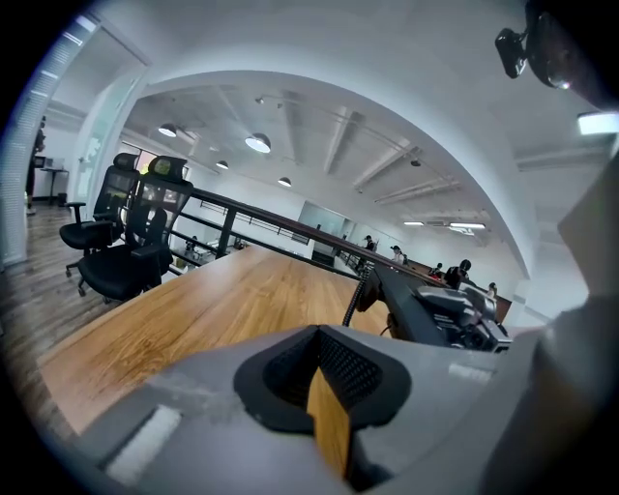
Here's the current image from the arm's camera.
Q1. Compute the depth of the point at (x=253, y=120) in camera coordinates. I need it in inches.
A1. Roughly 118.3 in.

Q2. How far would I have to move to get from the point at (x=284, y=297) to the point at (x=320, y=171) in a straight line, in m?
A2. Looks like 5.763 m.

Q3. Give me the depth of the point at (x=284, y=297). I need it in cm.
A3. About 47.5 cm from the camera.

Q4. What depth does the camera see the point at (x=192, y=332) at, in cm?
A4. Roughly 21.7 cm.

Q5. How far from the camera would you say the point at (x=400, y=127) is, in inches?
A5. Its depth is about 34.5 in.

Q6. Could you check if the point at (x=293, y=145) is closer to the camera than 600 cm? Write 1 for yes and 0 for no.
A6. 1

